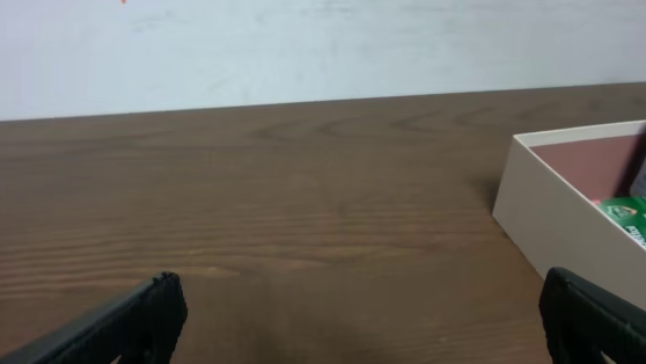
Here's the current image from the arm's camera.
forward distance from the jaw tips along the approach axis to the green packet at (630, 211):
0.202 m
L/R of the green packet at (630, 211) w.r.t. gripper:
right
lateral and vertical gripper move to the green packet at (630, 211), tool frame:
right 0.244 m; down 0.116 m
